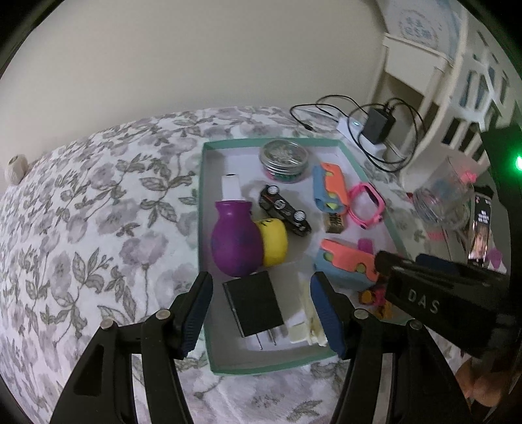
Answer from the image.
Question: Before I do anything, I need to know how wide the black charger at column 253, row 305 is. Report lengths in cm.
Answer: 3.9

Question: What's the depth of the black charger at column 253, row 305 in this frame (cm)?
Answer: 15.7

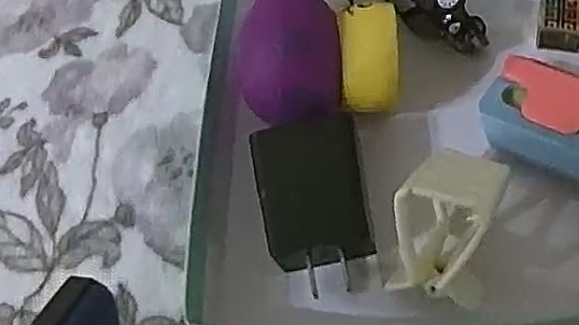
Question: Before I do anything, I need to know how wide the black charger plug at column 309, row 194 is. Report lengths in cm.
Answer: 3.9

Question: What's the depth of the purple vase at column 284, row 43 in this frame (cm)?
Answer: 25.2

